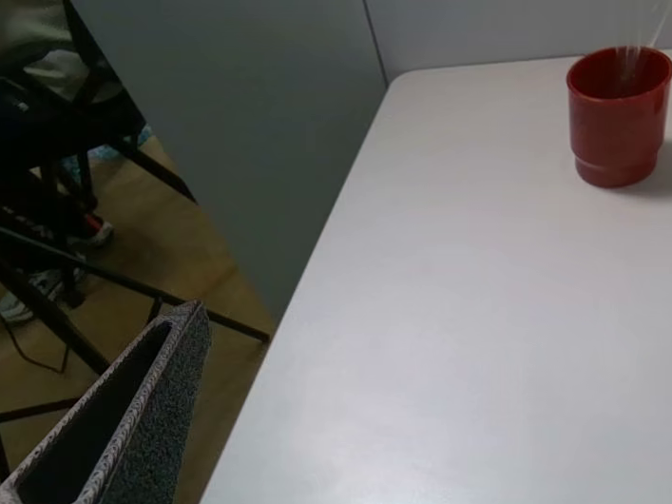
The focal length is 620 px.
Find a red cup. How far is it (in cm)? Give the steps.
Position in the image: (616, 106)
Opposite edges: (620, 48), (620, 185)
Apparent span = 185 − 48 = 137 px
Physical span ≈ 11.3 cm
Depth = focal length × physical span ÷ apparent span = 620 × 11.3 ÷ 137 = 51.1 cm
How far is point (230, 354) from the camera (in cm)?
158.7
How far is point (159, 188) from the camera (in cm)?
218.8
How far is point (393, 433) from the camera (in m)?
0.435
